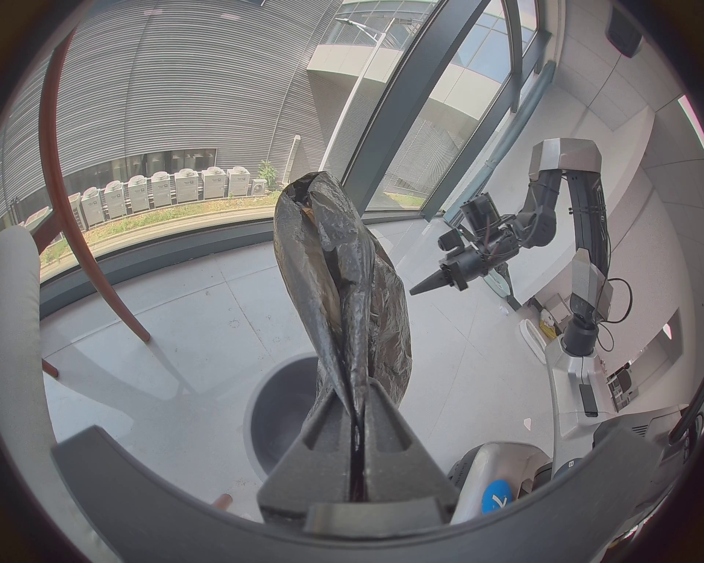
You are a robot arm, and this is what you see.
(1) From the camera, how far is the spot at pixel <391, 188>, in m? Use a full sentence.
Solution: The range from the camera to the spot at pixel <391, 188> is 1.298 meters.
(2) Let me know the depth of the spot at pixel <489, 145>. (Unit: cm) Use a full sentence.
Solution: The z-distance from the camera to the spot at pixel <489, 145> is 180.9 centimeters.
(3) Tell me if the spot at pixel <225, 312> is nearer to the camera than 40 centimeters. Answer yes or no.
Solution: no
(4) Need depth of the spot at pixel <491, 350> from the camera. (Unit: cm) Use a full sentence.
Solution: The distance between the lens and the spot at pixel <491, 350> is 94.3 centimeters.
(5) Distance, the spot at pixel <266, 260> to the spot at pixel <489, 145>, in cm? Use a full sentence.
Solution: Measured in 3D, the distance from the spot at pixel <266, 260> to the spot at pixel <489, 145> is 292.8 centimeters.
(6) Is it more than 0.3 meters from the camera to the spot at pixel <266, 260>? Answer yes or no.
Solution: yes
